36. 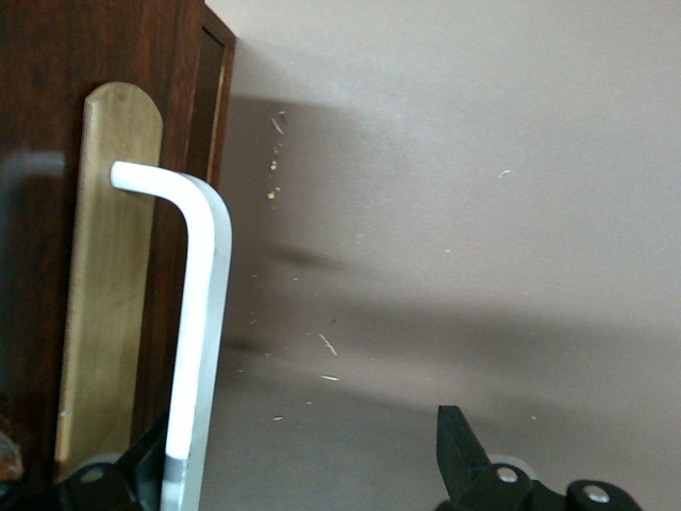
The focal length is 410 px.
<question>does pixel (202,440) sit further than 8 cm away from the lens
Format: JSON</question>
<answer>{"answer": true}</answer>
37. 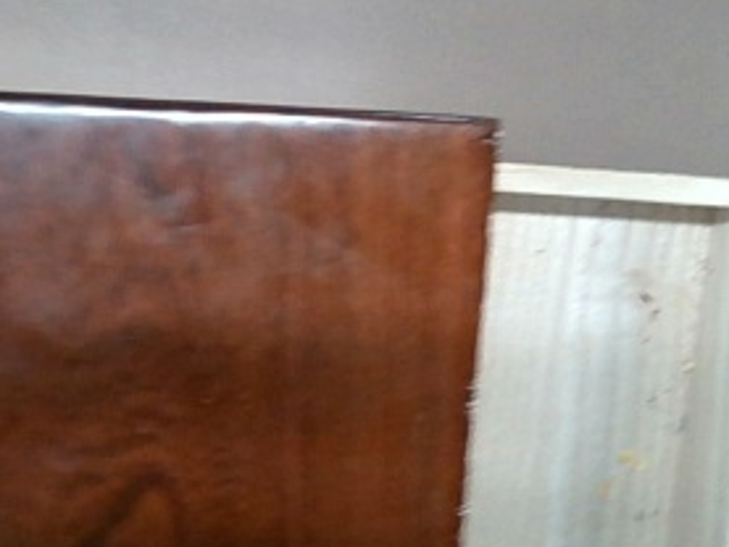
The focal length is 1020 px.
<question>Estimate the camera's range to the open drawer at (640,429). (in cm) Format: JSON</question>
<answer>{"answer_cm": 44.3}</answer>
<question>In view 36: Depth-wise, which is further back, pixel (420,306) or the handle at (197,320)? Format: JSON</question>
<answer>{"answer": "pixel (420,306)"}</answer>
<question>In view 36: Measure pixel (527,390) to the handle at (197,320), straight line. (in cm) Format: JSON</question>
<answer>{"answer_cm": 21.6}</answer>
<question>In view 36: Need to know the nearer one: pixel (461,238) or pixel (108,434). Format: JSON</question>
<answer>{"answer": "pixel (108,434)"}</answer>
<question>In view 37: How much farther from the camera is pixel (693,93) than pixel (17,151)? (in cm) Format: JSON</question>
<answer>{"answer_cm": 26.2}</answer>
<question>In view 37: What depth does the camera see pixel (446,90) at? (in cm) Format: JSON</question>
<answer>{"answer_cm": 52.8}</answer>
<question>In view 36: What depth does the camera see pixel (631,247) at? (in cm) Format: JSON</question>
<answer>{"answer_cm": 23.4}</answer>
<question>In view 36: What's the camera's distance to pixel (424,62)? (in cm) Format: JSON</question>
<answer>{"answer_cm": 24.1}</answer>
